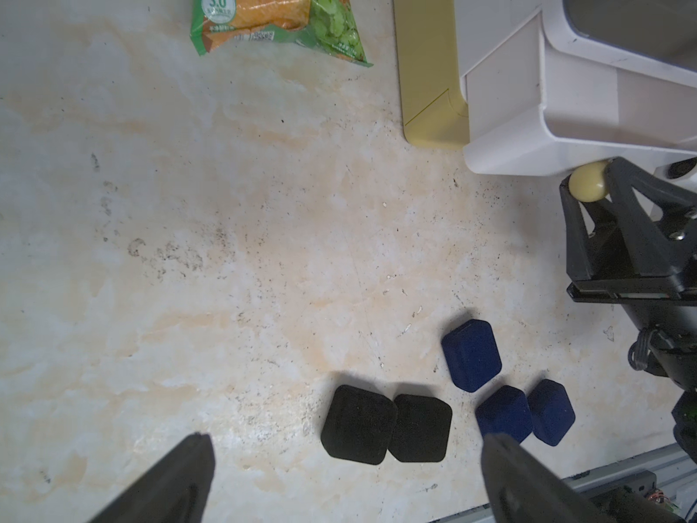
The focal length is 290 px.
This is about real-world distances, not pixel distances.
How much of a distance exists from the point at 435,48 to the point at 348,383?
27.3 cm

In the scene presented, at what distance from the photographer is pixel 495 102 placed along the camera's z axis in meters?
0.198

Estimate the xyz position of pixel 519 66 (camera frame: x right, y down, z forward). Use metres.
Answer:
(0.100, -0.107, 0.182)

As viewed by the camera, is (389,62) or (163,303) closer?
(163,303)

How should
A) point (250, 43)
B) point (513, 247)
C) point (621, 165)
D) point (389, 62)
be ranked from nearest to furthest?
point (621, 165)
point (250, 43)
point (389, 62)
point (513, 247)

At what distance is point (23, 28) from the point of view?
7.04 inches

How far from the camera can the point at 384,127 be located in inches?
11.15

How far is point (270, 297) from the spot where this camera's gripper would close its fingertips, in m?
0.157

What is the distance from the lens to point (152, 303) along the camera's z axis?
201mm

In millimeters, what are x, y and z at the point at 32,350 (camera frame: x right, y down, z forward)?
(-199, 52, 173)

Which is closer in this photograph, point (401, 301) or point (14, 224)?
point (14, 224)

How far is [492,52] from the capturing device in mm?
198

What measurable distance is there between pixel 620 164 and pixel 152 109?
1.070ft

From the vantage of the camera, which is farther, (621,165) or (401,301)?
(401,301)

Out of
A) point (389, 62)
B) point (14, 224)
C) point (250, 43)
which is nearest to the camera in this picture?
point (14, 224)

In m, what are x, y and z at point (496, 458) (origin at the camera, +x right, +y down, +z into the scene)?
(0.042, 0.052, 0.082)

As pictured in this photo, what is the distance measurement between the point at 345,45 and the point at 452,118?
0.097 meters

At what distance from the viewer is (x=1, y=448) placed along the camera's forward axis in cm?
16.5

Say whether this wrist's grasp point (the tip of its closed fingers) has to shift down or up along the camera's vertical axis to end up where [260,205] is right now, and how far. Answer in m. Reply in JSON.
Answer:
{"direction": "up", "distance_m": 0.096}

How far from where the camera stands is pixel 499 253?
34.3 cm

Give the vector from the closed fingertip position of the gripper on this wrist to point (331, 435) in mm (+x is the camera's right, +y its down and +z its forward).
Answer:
(-11, 81, 144)

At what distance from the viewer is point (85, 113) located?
0.621ft

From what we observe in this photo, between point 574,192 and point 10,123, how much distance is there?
0.383 metres

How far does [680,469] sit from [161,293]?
819 millimetres

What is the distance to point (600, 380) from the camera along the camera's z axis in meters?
0.422

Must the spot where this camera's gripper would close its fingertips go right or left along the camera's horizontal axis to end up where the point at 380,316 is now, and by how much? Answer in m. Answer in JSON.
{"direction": "right", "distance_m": 0.034}

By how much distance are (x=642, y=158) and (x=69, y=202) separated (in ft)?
1.316
